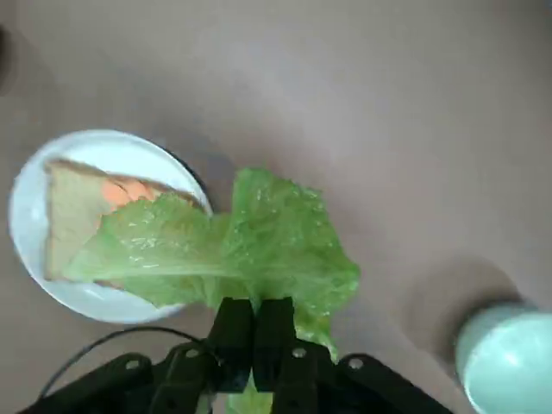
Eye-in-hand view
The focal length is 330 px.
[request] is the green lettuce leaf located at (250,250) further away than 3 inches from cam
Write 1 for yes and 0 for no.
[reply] 1
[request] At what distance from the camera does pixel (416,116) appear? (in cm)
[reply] Around 30.1 centimetres.
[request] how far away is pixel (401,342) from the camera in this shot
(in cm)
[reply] Around 36.0 centimetres.
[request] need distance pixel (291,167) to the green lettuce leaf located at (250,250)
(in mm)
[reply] Around 173 millimetres.
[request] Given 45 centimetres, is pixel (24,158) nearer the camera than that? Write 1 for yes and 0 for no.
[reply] 1
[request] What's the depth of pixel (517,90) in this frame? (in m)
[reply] Around 0.296 metres.
